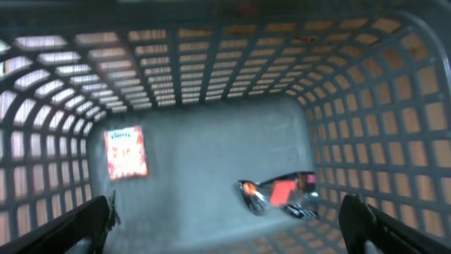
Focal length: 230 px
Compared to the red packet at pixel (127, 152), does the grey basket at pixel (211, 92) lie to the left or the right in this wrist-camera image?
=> right
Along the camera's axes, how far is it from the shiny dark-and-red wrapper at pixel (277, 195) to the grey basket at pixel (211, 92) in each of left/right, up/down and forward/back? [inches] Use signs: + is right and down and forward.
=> [-4.3, -6.6, -2.0]
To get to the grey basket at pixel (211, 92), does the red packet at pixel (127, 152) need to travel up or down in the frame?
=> up
